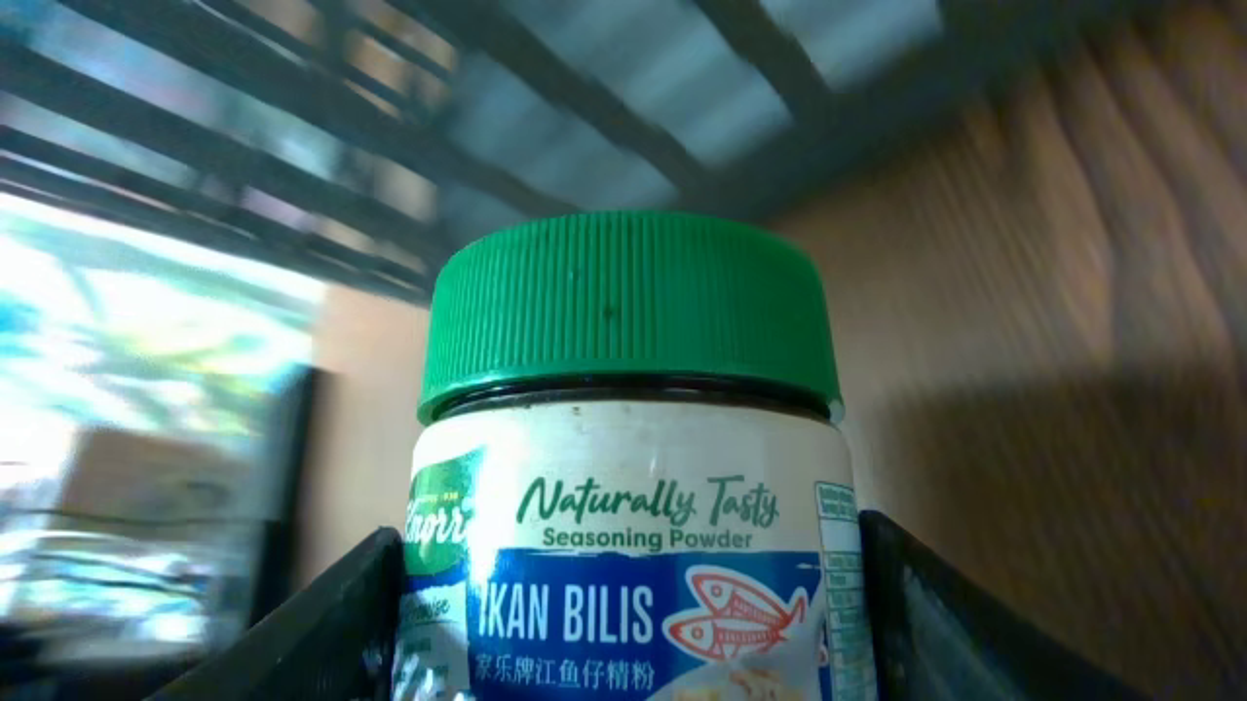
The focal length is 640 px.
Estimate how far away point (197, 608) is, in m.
0.369
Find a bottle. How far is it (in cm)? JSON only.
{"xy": [634, 546], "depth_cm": 6.8}
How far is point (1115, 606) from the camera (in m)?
0.115
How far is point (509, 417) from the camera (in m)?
0.076
